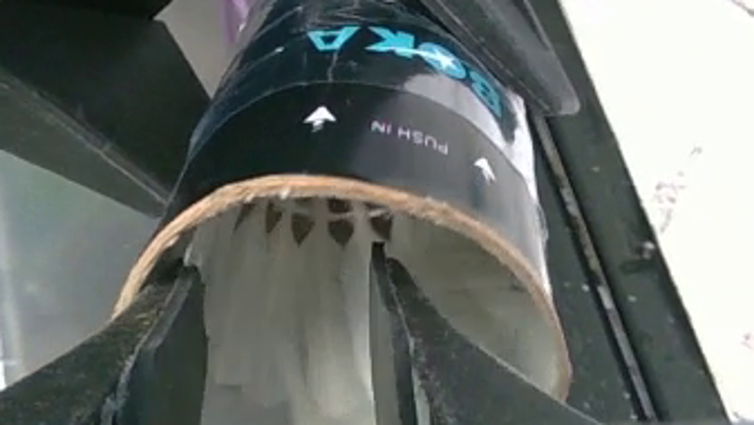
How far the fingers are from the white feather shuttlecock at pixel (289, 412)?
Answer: 2.6 cm, roughly.
